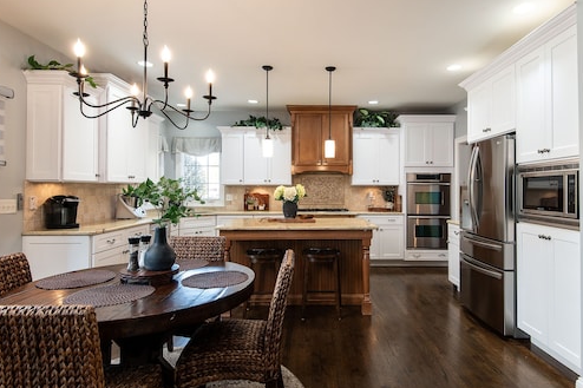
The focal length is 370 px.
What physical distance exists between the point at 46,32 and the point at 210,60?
1.43 metres

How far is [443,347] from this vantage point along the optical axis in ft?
9.52

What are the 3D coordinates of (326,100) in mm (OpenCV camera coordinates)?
(565, -1481, 5742)

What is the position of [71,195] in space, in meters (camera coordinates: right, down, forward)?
(-2.37, 0.01, 4.21)

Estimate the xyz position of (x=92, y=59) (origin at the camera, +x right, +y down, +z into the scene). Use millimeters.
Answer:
(-2124, -1455, 4106)

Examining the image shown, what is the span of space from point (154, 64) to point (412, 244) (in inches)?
174

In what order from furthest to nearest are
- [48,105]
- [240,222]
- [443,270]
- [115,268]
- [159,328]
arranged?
[443,270]
[240,222]
[48,105]
[115,268]
[159,328]

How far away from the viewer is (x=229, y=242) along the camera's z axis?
3963mm

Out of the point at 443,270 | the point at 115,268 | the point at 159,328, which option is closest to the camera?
the point at 159,328

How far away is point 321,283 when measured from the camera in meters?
4.07

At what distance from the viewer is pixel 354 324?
3450 mm

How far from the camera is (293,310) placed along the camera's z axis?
3917 mm

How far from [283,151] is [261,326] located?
4.33 m

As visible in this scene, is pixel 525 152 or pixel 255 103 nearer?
pixel 525 152

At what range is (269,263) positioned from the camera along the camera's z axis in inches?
157

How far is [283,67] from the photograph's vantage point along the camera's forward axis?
4182 mm

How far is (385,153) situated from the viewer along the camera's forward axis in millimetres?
6008

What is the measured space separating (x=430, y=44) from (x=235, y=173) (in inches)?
151

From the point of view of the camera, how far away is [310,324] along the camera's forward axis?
3.48 meters

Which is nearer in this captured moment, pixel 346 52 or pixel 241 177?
pixel 346 52

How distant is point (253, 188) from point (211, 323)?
4544mm

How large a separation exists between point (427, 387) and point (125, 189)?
437 centimetres
